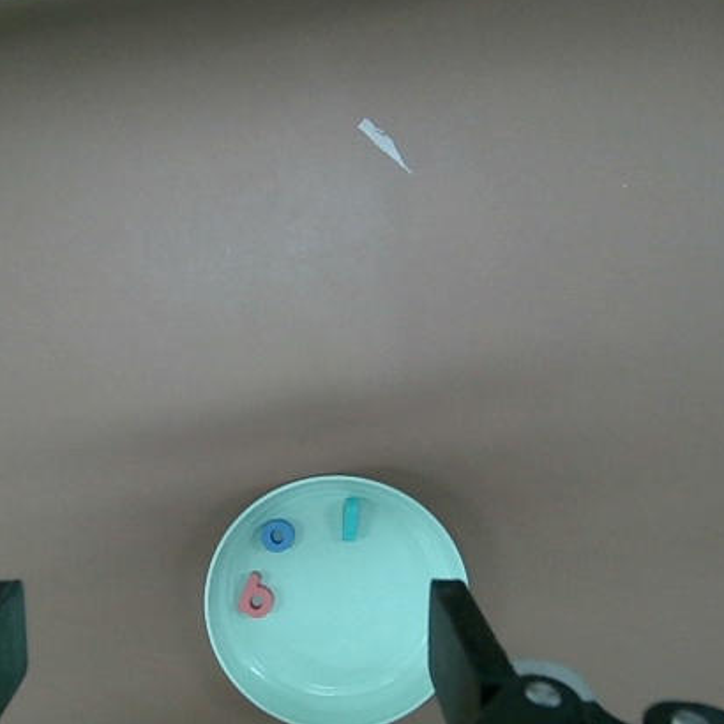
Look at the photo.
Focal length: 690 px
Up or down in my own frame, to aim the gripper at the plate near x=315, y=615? down
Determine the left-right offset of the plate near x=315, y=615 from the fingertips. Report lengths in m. 0.043 metres right
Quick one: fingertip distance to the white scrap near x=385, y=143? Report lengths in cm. ~41.7 centimetres
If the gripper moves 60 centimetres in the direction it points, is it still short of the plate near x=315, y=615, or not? no
